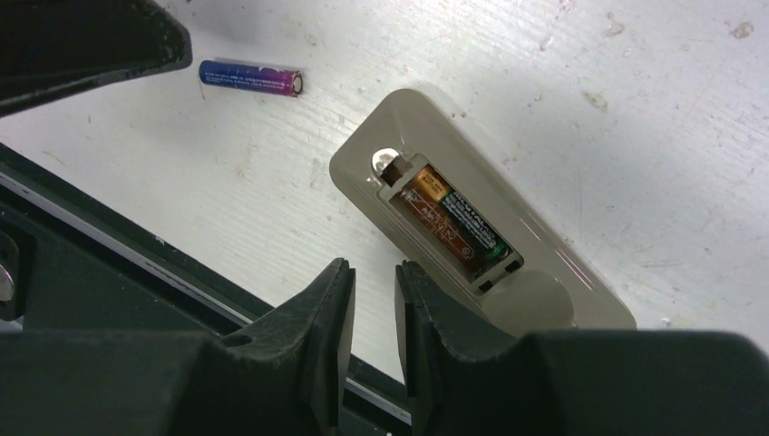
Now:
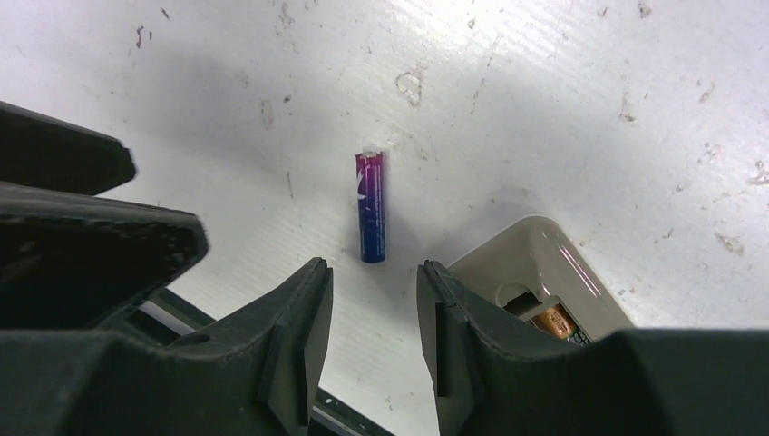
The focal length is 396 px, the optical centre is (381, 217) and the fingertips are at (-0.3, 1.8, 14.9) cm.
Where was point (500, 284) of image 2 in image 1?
[373, 151]
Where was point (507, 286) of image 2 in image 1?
[380, 152]
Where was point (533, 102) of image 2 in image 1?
out of view
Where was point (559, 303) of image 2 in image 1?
[428, 164]
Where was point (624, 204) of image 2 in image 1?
[495, 70]
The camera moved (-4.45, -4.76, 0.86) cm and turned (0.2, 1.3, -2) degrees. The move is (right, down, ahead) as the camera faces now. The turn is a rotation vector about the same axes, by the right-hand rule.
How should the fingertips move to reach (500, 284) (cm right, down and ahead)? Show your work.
Match in image 1: (373, 151)
Lens distortion: small
Without the rotation = (373, 151) rotated by (-0.2, -1.3, 2) degrees = (366, 152)
Parallax in x = 366 - 500 = -134 px
Pixels from centre = 366 - 381 = -15 px
Depth = (focal length × move right - pixels from centre × move ahead) / parallax = (396 × (-4.45) - (-15) × 0.86) / (-134) = (-1762.2 - (-12.9)) / (-134) = -1749.3 / (-134) = 13.1 cm
Right of the camera = (x - centre x) × depth / focal length = (500 - 381) × 13.1 / 396 = 3.9 cm
Down from the camera = (y - centre y) × depth / focal length = (284 - 217) × 13.1 / 396 = 2.2 cm
From the fingertips = (right, down, depth) - fingertips = (3.9, 2.2, 13.1) - (-0.3, 1.8, 14.9) = (4.2, 0.4, -1.8) cm
Between the fingers? maybe
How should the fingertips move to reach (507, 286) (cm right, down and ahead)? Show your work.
Match in image 1: (380, 152)
Lens distortion: small
Without the rotation = (380, 152) rotated by (-0.2, -1.3, 2) degrees = (373, 153)
Parallax in x = 373 - 507 = -134 px
Pixels from centre = 373 - 381 = -8 px
Depth = (focal length × move right - pixels from centre × move ahead) / parallax = (396 × (-4.45) - (-8) × 0.86) / (-134) = (-1762.2 - (-6.88)) / (-134) = -1755.32 / (-134) = 13.1 cm
Right of the camera = (x - centre x) × depth / focal length = (507 - 381) × 13.1 / 396 = 4.2 cm
Down from the camera = (y - centre y) × depth / focal length = (286 - 217) × 13.1 / 396 = 2.3 cm
From the fingertips = (right, down, depth) - fingertips = (4.2, 2.3, 13.1) - (-0.3, 1.8, 14.9) = (4.5, 0.5, -1.8) cm
Between the fingers? maybe
